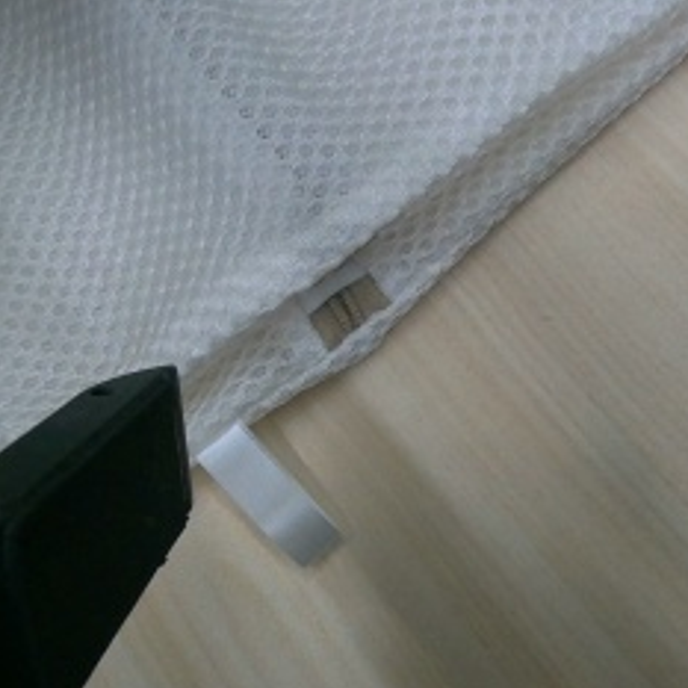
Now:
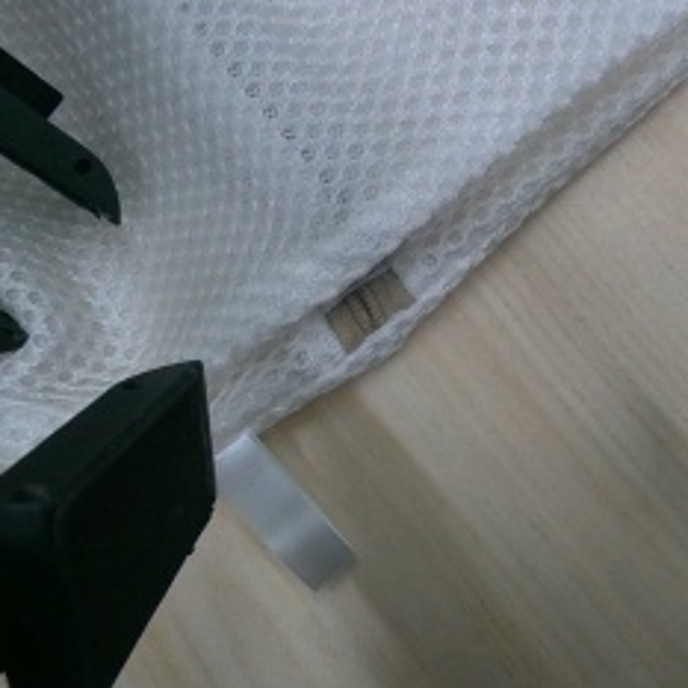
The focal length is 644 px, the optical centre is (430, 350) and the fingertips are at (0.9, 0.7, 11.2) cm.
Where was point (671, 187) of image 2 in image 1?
[627, 198]
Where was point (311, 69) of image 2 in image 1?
[286, 75]
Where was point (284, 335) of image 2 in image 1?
[264, 325]
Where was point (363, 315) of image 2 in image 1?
[343, 315]
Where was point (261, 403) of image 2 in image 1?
[250, 396]
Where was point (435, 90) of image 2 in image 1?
[404, 96]
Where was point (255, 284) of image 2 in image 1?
[231, 275]
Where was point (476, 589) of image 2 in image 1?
[455, 566]
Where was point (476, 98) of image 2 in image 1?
[441, 106]
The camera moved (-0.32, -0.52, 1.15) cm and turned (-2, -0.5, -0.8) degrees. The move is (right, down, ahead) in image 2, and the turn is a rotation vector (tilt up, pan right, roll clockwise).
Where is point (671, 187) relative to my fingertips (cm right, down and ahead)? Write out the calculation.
In image 1: (627, 198)
Lens distortion: small
Without the rotation = (627, 198) rotated by (2, 0.5, 0.8) degrees = (637, 176)
Parallax in x = 637 - 671 = -34 px
Pixels from centre = 637 - 430 = 207 px
Depth = (focal length * move right - pixels from centre * move ahead) / parallax = (644 * (-0.32) - 207 * 1.15) / (-34) = (-206.08 - 238.05) / (-34) = -444.13 / (-34) = 13.1 cm
Right of the camera = (x - centre x) * depth / focal length = (671 - 430) * 13.1 / 644 = 4.9 cm
Down from the camera = (y - centre y) * depth / focal length = (187 - 350) * 13.1 / 644 = -3.3 cm
Offset = (right, down, depth) - fingertips = (4.9, -3.3, 13.1) - (0.9, 0.7, 11.2) = (4.0, -4.0, 1.9) cm
Between the fingers? no
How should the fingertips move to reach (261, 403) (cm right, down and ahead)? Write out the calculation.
In image 1: (250, 396)
Lens distortion: small
Without the rotation = (250, 396) rotated by (2, 0.5, 0.8) degrees = (256, 371)
Parallax in y = 371 - 403 = -32 px
Pixels from centre = 371 - 350 = 21 px
Depth = (focal length * move down - pixels from centre * move ahead) / parallax = (644 * (-0.52) - 21 * 1.15) / (-32) = (-334.88 - 24.15) / (-32) = -359.03 / (-32) = 11.2 cm
Right of the camera = (x - centre x) * depth / focal length = (261 - 430) * 11.2 / 644 = -2.9 cm
Down from the camera = (y - centre y) * depth / focal length = (403 - 350) * 11.2 / 644 = 0.9 cm
Offset = (right, down, depth) - fingertips = (-2.9, 0.9, 11.2) - (0.9, 0.7, 11.2) = (-3.8, 0.2, 0.0) cm
Between the fingers? maybe
